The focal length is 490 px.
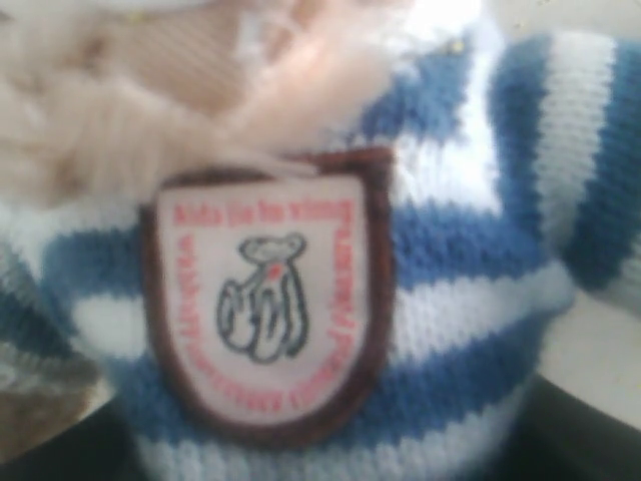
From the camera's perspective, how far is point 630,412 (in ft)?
0.66

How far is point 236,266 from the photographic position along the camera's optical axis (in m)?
0.07

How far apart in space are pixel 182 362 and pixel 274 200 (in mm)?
24

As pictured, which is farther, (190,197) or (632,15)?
(632,15)

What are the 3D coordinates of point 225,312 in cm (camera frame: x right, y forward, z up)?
(-1.2, 6.5, -1.2)

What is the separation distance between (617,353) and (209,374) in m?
0.19

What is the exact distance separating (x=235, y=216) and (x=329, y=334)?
20 mm

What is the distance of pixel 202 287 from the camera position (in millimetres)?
65

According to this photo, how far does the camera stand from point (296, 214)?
0.07 metres

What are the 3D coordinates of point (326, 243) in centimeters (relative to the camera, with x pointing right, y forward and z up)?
(0.1, 6.5, -0.3)

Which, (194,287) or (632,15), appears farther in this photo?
(632,15)

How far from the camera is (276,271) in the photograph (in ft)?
0.21

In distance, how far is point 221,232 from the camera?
6.6 cm

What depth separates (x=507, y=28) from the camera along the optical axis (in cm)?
18.4

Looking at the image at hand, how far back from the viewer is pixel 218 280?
6.5 centimetres

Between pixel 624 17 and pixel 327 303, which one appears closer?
pixel 327 303

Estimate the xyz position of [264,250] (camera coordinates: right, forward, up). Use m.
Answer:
(-0.007, 0.065, -0.004)

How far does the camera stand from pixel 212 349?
0.212 ft

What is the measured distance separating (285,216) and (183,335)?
21mm
